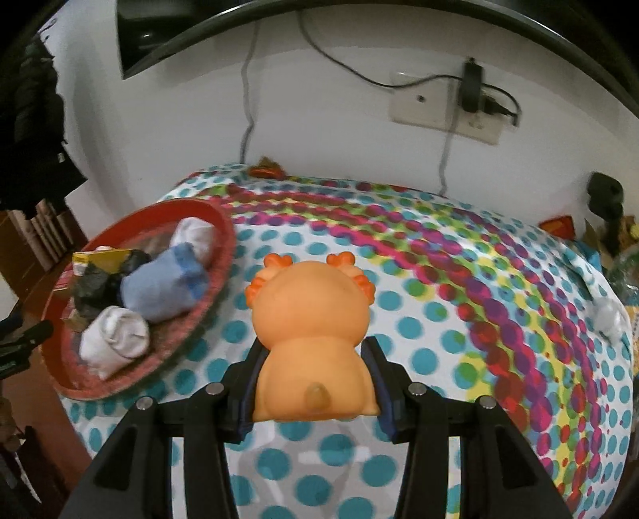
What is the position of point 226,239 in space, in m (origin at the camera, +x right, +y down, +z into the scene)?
(-0.094, -0.038, 0.245)

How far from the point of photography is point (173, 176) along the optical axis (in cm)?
55.3

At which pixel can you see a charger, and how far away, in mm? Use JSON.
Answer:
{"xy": [471, 96], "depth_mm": 195}

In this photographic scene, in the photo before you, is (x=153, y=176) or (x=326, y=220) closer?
(x=326, y=220)

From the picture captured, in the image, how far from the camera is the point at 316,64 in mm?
274

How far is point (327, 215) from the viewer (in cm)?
32.9

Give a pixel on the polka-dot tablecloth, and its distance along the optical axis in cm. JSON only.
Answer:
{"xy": [439, 319], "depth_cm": 20.3}

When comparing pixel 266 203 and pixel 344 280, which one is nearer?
pixel 344 280

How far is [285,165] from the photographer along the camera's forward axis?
1.414ft

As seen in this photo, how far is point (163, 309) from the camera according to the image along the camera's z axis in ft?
0.667

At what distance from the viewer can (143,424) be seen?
1.97 inches

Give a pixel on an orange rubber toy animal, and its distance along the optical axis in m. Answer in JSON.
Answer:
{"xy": [313, 331], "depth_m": 0.088}

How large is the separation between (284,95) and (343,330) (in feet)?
1.336

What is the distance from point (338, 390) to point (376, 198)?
33.5 centimetres

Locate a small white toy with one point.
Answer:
(609, 319)

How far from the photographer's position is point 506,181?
0.285 metres

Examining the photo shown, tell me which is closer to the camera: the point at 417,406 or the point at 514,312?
the point at 417,406

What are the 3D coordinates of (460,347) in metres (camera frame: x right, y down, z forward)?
(0.127, 0.063, 0.180)

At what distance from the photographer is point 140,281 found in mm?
195

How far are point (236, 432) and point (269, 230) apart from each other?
277 millimetres

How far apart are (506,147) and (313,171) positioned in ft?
1.120
